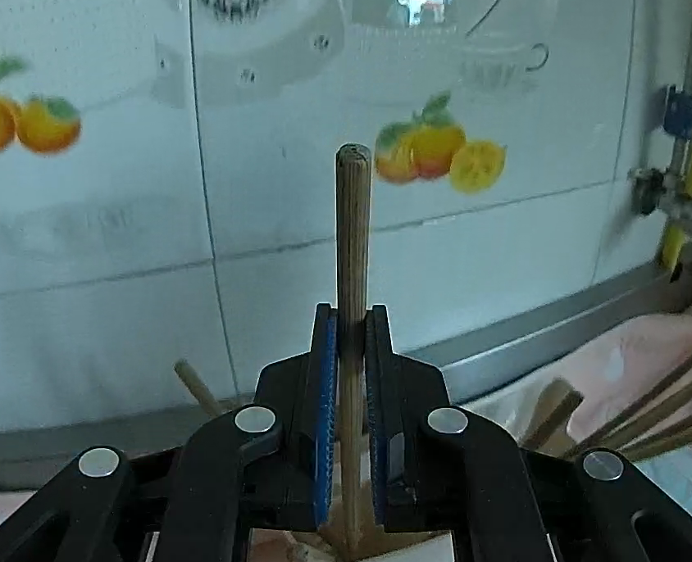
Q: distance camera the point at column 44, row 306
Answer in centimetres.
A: 25.7cm
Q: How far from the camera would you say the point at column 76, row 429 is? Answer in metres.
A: 0.303m
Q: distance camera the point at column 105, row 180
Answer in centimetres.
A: 23.7cm
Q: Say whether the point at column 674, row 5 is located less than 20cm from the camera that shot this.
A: no
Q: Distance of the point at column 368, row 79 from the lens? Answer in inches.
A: 10.3in
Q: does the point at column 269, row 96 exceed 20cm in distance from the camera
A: yes
